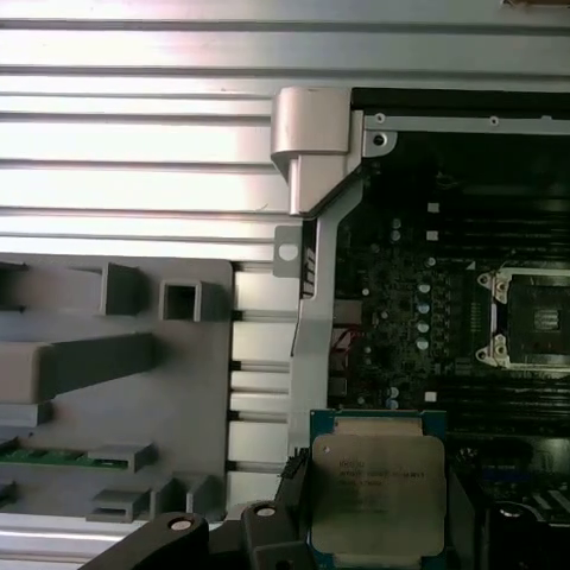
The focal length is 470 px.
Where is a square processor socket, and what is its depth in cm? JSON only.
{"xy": [553, 315], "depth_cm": 34.6}
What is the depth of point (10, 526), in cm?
37.5
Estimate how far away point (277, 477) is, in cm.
36.7
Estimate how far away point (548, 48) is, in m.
0.378
